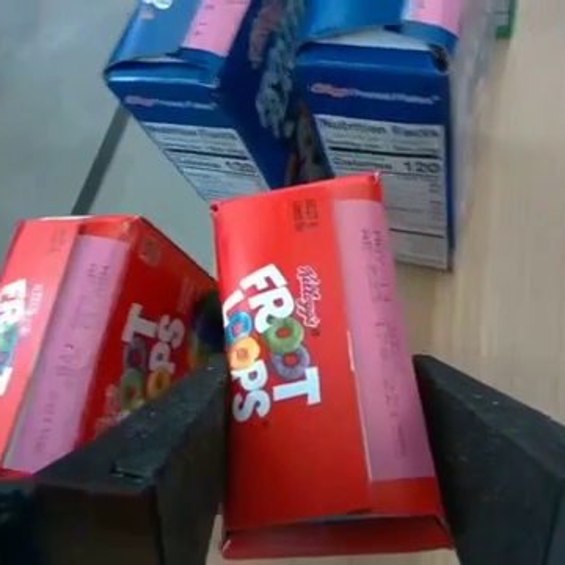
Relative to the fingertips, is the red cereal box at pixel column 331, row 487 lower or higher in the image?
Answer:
Lower
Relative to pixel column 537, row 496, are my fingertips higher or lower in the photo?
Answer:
Higher
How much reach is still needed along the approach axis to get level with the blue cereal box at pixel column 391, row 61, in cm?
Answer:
About 3.2 cm
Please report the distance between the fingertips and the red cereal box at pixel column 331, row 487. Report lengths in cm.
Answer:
About 3.0 cm
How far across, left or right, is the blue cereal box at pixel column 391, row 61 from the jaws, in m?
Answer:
Right 0.017 m
